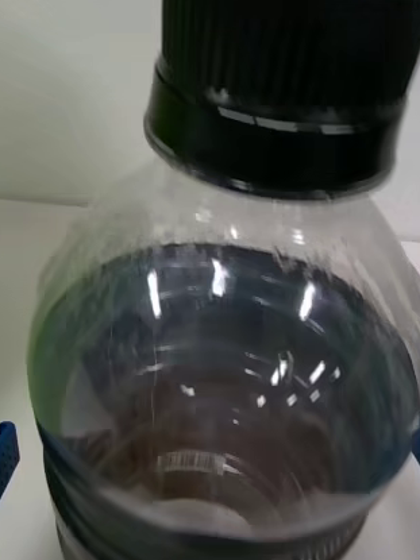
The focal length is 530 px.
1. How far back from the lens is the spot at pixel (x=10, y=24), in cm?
28.3 centimetres
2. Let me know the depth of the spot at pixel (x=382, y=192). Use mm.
351 millimetres
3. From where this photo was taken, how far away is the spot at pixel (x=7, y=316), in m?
0.267 metres
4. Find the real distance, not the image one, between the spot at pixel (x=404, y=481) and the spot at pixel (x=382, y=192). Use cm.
19.6 centimetres
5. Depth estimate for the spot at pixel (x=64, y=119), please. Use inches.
12.5 inches
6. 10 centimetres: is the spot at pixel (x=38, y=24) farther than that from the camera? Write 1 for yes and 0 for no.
1
